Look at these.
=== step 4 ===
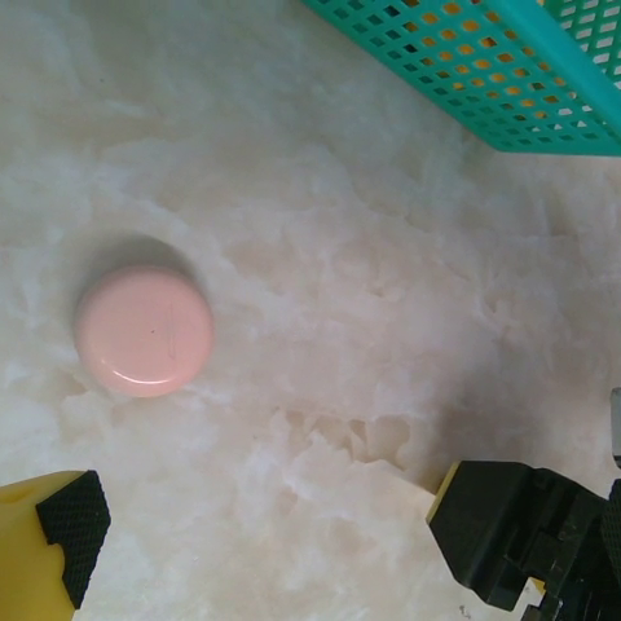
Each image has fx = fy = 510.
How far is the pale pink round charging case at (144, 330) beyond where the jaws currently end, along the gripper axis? 9.3 cm
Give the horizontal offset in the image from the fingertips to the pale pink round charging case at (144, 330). left: 7.6 cm
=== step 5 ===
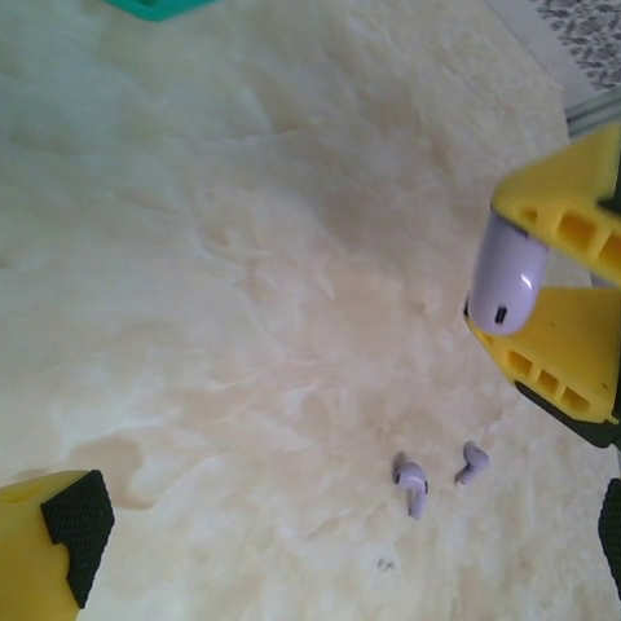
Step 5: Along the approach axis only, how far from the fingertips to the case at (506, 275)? 7.6 cm
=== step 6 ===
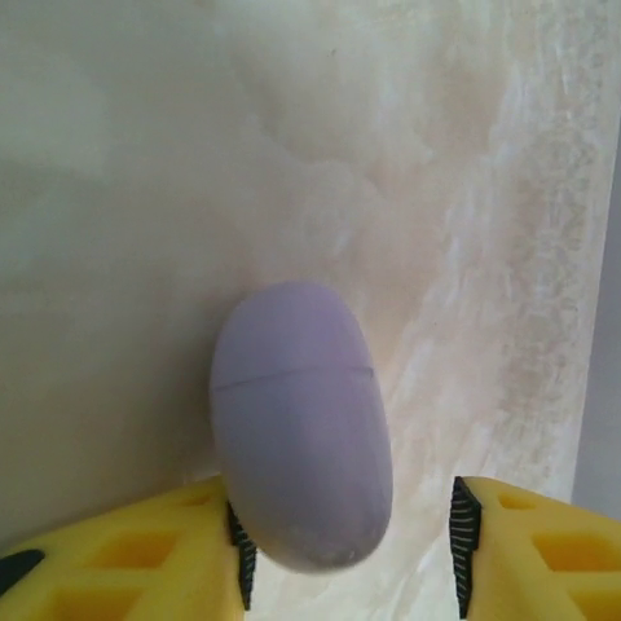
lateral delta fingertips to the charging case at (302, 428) left: 0.7 cm
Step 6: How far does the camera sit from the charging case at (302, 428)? 7.0 cm
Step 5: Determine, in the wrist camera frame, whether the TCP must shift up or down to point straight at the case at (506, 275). up
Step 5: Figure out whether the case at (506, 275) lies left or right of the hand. right
